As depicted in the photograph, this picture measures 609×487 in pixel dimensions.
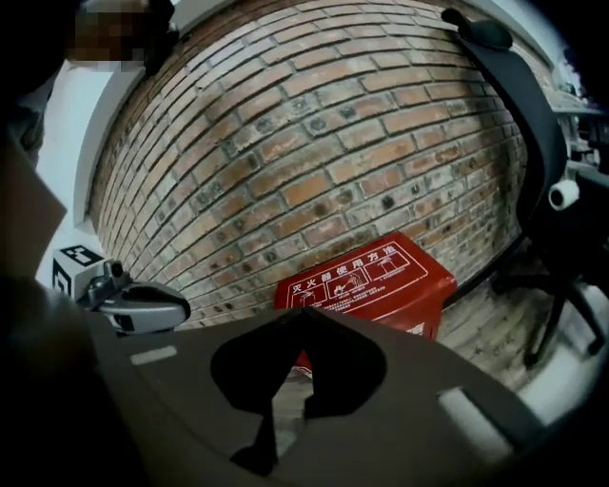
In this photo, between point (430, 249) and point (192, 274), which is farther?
point (192, 274)

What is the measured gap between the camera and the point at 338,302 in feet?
0.839

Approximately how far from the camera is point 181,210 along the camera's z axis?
361 mm

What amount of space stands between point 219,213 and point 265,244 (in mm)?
160

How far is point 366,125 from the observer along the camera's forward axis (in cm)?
27.0

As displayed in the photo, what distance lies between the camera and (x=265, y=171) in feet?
1.052

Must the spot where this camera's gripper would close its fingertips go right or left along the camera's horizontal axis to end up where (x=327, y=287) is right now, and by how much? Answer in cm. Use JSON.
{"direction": "right", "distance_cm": 5.6}

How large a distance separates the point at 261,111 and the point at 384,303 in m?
0.475

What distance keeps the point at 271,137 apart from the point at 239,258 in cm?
34.4

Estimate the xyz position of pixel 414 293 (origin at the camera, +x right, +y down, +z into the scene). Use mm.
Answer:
(179, 90, 193)

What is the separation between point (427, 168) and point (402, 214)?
147mm

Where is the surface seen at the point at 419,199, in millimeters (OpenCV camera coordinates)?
(314, -109, 327)

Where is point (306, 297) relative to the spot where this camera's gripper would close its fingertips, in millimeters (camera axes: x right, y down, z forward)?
(11, 77, 199)

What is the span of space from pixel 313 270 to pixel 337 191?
209 millimetres

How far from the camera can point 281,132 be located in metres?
0.285

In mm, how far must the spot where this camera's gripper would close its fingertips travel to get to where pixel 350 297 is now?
183

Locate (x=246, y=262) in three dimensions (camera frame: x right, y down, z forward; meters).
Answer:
(-0.178, 0.074, 0.418)

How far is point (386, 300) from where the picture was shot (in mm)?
212

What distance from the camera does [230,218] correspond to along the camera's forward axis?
367 millimetres

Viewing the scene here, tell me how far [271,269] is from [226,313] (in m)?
0.334

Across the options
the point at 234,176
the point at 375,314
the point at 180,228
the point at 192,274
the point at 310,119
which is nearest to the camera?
the point at 375,314

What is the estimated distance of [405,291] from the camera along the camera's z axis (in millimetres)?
204

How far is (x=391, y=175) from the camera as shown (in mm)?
311

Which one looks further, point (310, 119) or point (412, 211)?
point (412, 211)

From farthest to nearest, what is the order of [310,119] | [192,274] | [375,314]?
[192,274] → [310,119] → [375,314]

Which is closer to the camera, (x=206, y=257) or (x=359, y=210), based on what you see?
(x=359, y=210)

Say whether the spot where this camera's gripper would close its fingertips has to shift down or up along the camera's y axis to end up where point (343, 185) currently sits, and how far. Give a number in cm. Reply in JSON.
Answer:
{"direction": "up", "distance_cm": 18.4}
